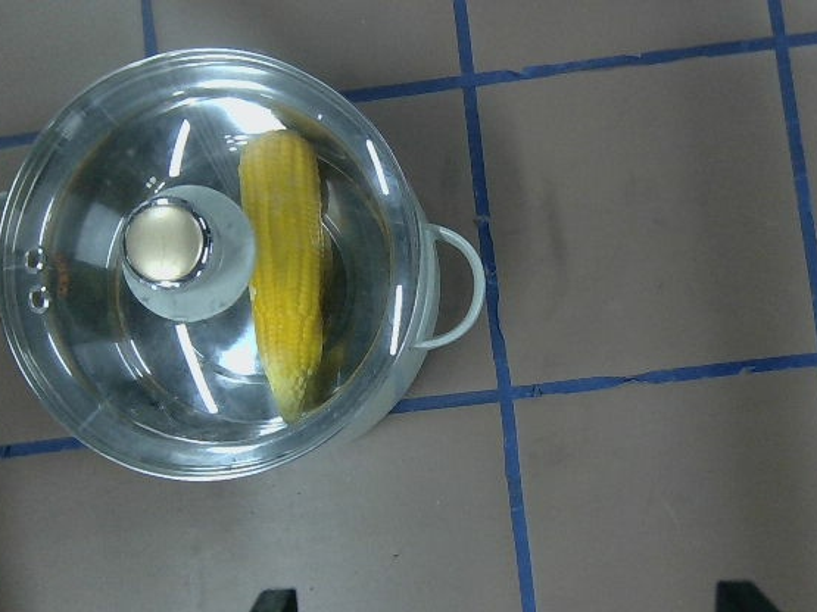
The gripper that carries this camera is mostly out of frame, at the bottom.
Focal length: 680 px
What's the approach-axis offset to the lid at (136, 234) from the fingertips (cm)? Just the number.

17

which direction should the robot hand go, and how much, to face the corn at (280, 191) straight on
I need it in cm.

left: 12, up: 13

By how much should the gripper move forward to bring its tips level with the corn at (280, 191) (cm)? Just the number.

27

